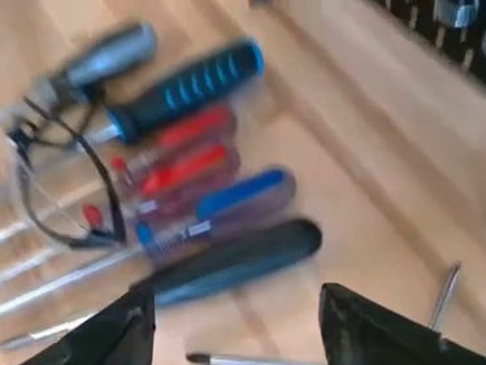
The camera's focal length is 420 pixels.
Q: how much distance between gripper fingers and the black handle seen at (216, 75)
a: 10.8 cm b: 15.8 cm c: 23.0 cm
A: c
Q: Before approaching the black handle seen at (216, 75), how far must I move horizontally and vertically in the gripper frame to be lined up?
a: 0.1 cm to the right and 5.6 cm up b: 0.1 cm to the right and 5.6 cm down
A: a
